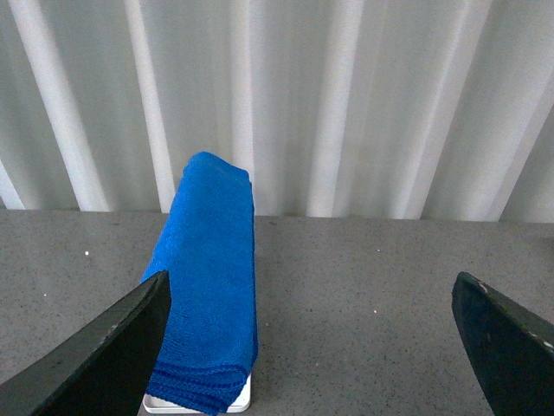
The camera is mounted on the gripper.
**Quick one: depth of the towel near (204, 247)? No need to be exact. Say it as you would aloud.**
Three hundred thirty-six millimetres.

**distance left right from fingers to the towel? No need to be exact. Say it as you would aloud.**
Left: seventy-nine millimetres.

